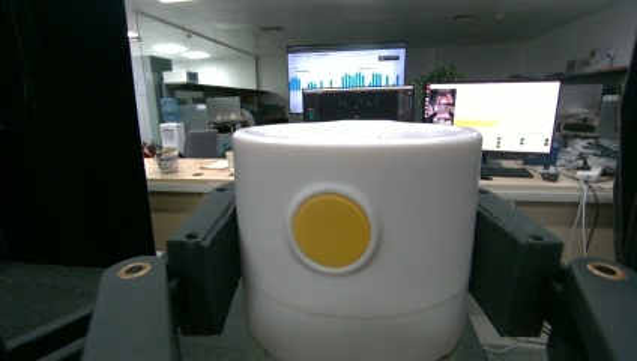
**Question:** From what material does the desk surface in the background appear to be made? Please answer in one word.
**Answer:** Wood

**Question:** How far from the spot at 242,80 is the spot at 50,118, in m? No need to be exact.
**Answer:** I'd say 5.0 m.

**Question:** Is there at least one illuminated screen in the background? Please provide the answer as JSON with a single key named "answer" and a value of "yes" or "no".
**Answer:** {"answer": "yes"}

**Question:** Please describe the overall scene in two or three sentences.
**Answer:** A white cylindrical object with a round yellow spot on its front is positioned between two dark gripper fingers in the foreground. Behind it is an office-like room with desks, several lit screens and assorted equipment. Ceiling lights are visible at the upper left, and dark vertical surfaces border parts of the view.

